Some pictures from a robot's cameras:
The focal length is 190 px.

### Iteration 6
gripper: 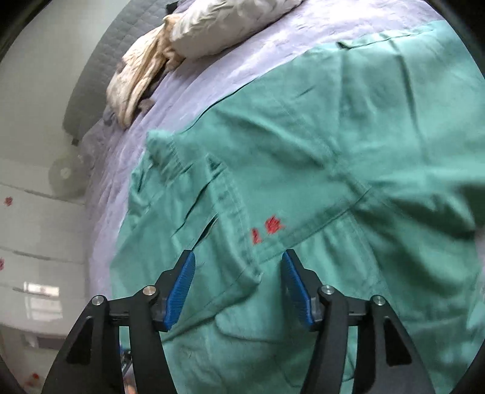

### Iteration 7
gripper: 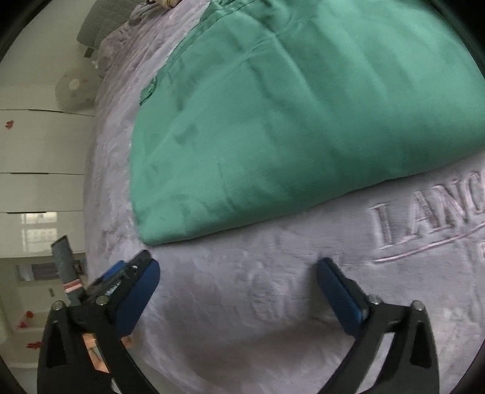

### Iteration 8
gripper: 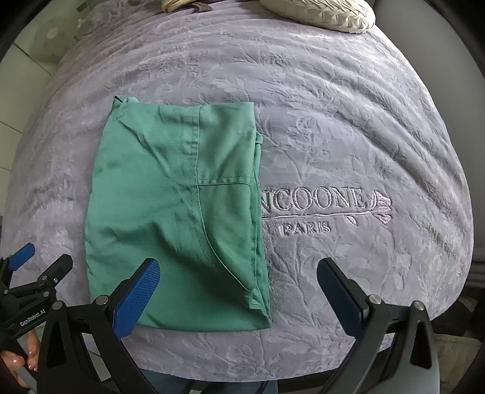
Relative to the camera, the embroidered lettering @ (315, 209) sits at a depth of twenty-two centimetres.
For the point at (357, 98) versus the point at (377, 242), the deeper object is the point at (357, 98).
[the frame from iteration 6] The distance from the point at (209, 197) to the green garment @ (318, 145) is eleven centimetres.
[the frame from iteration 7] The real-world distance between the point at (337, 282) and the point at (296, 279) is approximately four centimetres.
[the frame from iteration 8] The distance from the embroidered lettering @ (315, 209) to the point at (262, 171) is eight centimetres.
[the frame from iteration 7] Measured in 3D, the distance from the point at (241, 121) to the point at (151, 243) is twenty centimetres.
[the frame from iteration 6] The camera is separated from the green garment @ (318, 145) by twelve centimetres.
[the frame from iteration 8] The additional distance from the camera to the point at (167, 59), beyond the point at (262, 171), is four centimetres.
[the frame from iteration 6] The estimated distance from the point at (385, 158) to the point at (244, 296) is fifteen centimetres.
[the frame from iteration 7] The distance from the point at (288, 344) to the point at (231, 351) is seven centimetres.
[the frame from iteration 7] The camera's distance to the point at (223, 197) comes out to fourteen centimetres.
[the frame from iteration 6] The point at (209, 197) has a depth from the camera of eighteen centimetres.
